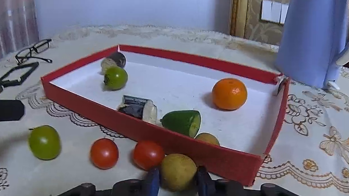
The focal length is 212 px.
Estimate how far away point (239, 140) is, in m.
0.215
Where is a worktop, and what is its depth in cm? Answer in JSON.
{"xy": [322, 158], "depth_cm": 18.9}
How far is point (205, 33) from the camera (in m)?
0.641
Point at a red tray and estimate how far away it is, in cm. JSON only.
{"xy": [208, 155], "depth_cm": 16.5}
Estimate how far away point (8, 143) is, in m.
0.196
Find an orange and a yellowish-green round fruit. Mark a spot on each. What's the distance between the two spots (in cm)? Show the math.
Orange: at (229, 93), depth ≈ 24.6 cm
Yellowish-green round fruit: at (178, 172), depth ≈ 12.9 cm
Gap in the image plane ≈ 8.9 cm
Depth gap = 24.6 − 12.9 = 11.7 cm
Total distance = √(gap in the image plane² + depth gap²) = √(8.9² + 11.7²) = 14.7 cm
